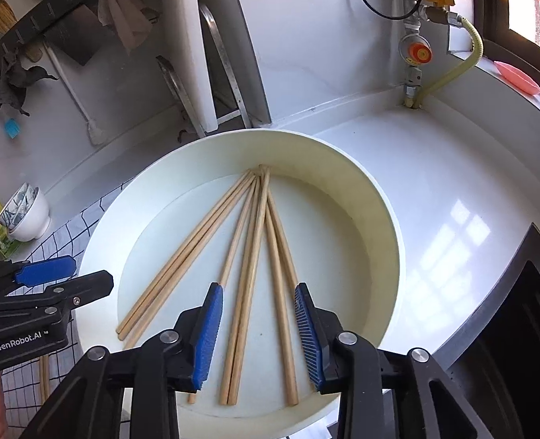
[request] Looking at this photo, what's the depth of the glossy white bench at (436,187)?
[reply] 26.8 cm.
[request] Which one's further back, the spot at pixel (157,176) or the spot at pixel (236,393)?
[reply] The spot at pixel (157,176).
[request] does the spot at pixel (108,333) sit closer to the lens than the spot at pixel (146,186) does
[reply] Yes.
[request] I want to know how far the spot at pixel (50,274) is from the camera.
[reply] 13.6 cm.
[request] What is the direct line distance between the glossy white bench at (436,187) and the spot at pixel (344,244)?
[reply] 17.3 cm.
[request] What's the distance to the spot at pixel (75,345) from the camera position?
[reply] 21.6 cm.
